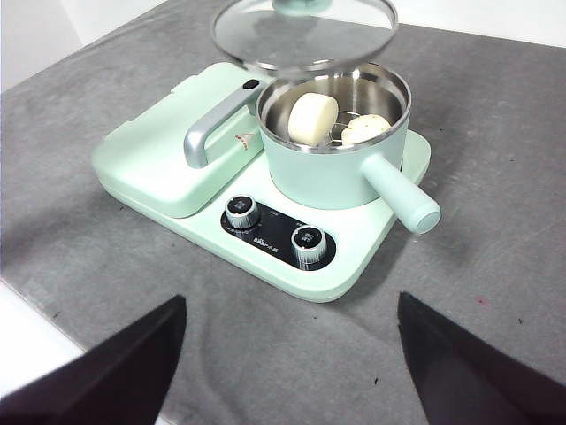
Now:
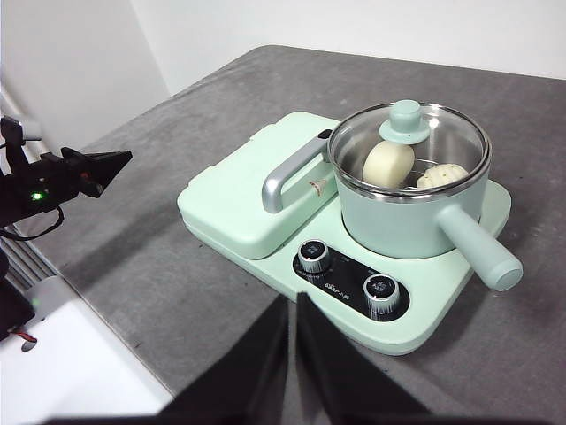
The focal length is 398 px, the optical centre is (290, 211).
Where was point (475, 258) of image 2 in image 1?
[397, 204]
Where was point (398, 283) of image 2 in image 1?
[325, 233]
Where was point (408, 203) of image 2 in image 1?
[332, 153]
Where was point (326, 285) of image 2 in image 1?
[255, 240]
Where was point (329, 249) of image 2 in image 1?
[257, 203]
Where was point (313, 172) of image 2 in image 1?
[238, 124]
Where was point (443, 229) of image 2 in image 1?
[367, 179]
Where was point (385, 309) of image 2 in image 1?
[312, 259]
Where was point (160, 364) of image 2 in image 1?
[82, 332]
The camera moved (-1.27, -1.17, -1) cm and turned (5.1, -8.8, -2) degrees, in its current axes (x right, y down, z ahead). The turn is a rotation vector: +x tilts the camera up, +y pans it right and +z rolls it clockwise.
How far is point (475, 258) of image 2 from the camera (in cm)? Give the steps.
Same point in image 1: (397, 204)
Lens distortion: small
Corrected for the turn = (397, 204) rotated by (-5.1, 8.8, 2) degrees = (466, 245)
Shift in y = 245 - 258 = -13 px
Pixels from centre = 245 - 211 = 34 px
Depth = (focal length * move down - pixels from centre * move ahead) / shift = (398 * (-1.17) - 34 * (-1)) / (-13) = (-465.66 - (-34)) / (-13) = -431.66 / (-13) = 33.2 cm
